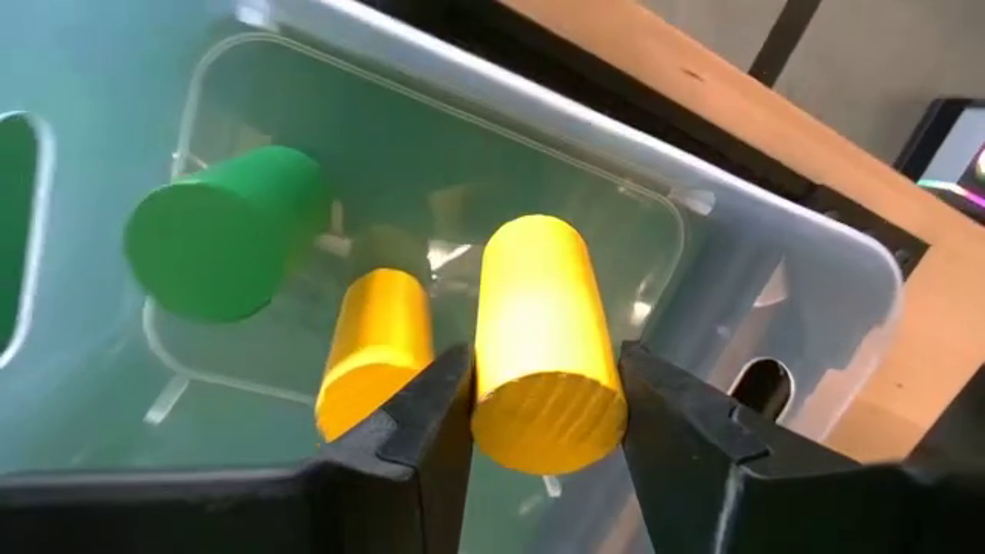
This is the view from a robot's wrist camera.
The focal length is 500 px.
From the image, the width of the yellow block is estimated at 1 inch.
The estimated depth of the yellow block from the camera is 4 inches.
